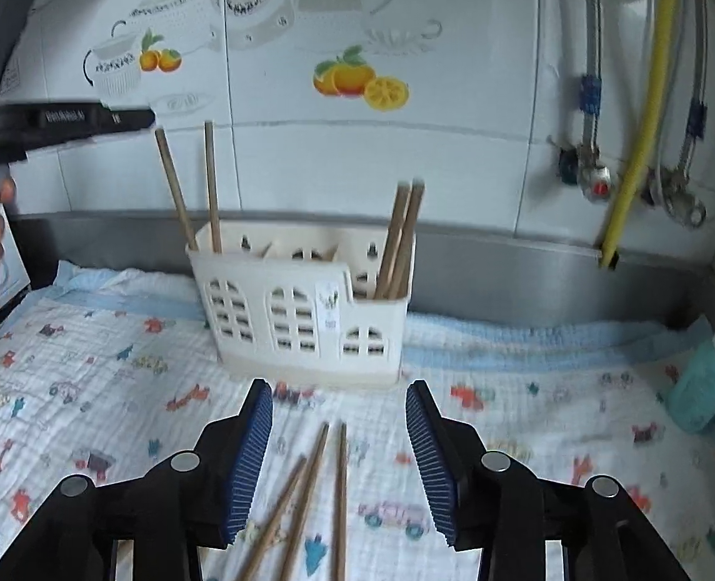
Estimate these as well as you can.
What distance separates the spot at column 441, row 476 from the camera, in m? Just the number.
0.082
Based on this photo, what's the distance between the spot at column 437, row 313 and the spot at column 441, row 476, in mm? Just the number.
386
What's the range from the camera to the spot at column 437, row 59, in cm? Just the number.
32.9
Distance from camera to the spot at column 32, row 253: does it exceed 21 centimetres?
yep
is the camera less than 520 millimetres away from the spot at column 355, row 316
yep
